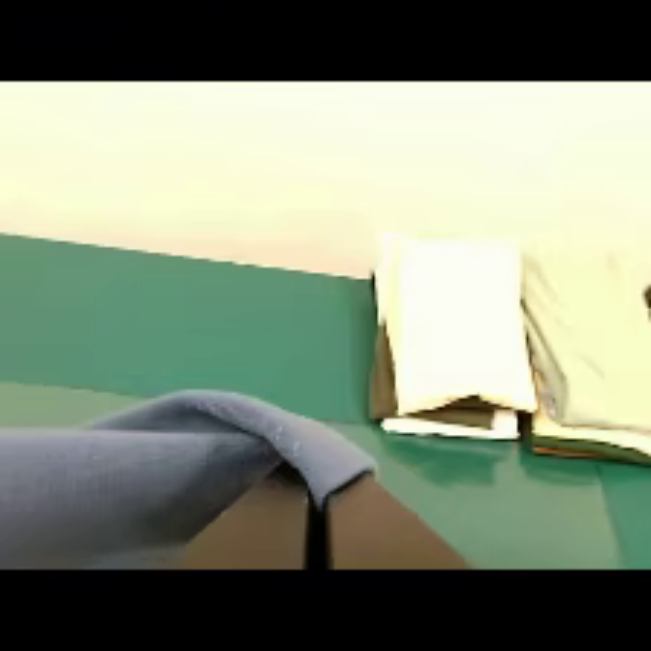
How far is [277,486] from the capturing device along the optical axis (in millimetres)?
136

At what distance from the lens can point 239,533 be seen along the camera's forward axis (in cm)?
11.6

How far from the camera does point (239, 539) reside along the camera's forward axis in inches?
4.46

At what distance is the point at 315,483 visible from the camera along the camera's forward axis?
0.139m

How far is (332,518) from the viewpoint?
123 mm

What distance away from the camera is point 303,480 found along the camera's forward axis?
0.140m

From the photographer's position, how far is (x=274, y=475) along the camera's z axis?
5.65 inches

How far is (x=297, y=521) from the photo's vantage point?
124 mm

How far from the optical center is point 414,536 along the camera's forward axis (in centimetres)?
11.5
